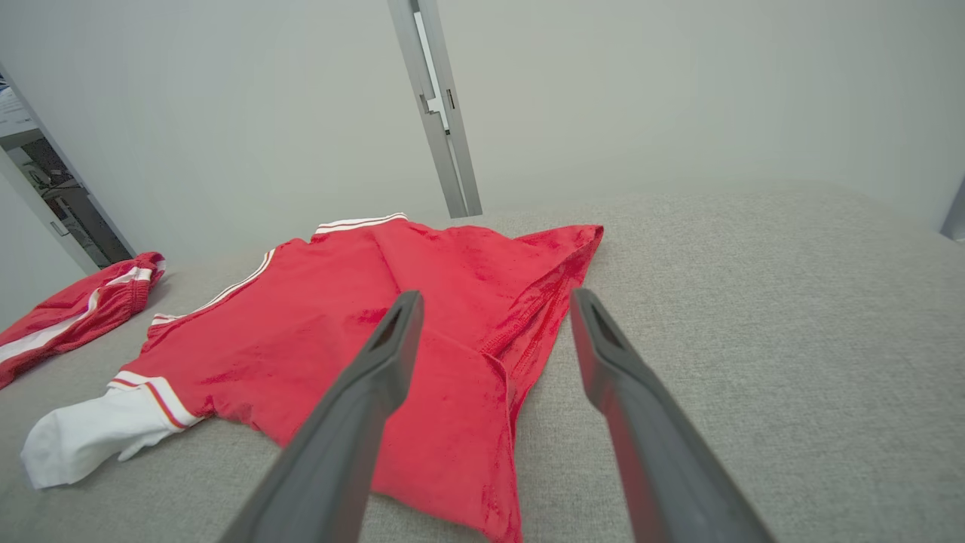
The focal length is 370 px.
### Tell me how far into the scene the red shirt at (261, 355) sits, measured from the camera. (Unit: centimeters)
30cm

